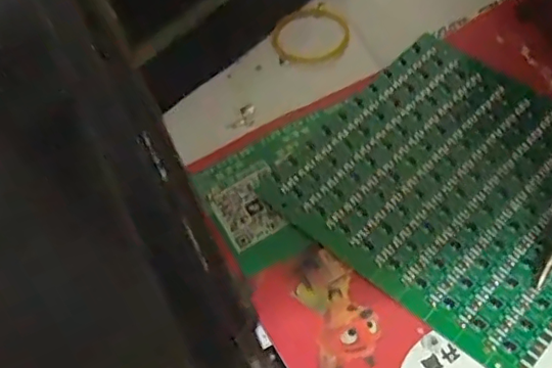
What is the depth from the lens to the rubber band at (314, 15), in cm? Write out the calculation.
Opposite edges: (270, 35), (351, 35)
Actual span parallel to the image plane ≈ 3.3 cm
Apparent span = 351 - 270 = 81 px
Focal length ≈ 590 px
Depth = focal length · actual span / apparent span = 590 · 3.3 / 81 = 24.0 cm
